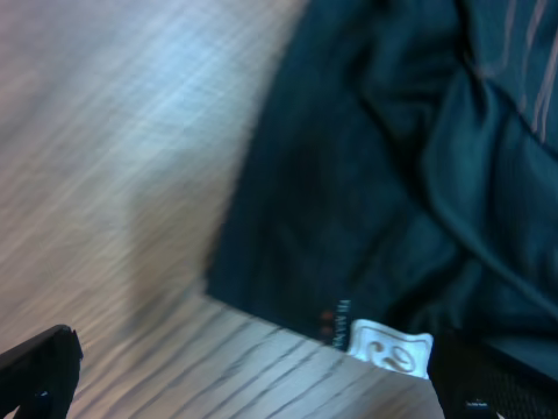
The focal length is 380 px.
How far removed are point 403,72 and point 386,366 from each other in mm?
119

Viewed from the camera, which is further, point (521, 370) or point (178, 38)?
point (178, 38)

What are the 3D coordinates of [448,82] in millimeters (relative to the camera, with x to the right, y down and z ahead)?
(62, -47, 143)

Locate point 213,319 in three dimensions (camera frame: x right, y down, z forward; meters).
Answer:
(-0.027, 0.045, 0.154)

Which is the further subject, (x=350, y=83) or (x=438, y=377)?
(x=350, y=83)

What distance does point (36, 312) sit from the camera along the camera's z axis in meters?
0.147

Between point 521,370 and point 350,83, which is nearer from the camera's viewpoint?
point 521,370

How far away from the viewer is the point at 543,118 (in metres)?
0.148

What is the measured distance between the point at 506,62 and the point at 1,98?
0.184 meters

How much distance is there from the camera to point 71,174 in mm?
137

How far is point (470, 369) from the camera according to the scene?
0.267ft

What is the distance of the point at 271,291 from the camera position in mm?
154

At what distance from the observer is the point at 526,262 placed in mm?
159

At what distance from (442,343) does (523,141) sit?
97 mm

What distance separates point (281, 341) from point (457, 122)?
110 mm

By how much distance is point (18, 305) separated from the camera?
146 mm

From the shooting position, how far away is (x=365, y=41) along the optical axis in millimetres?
137

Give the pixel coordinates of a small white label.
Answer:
(392, 345)
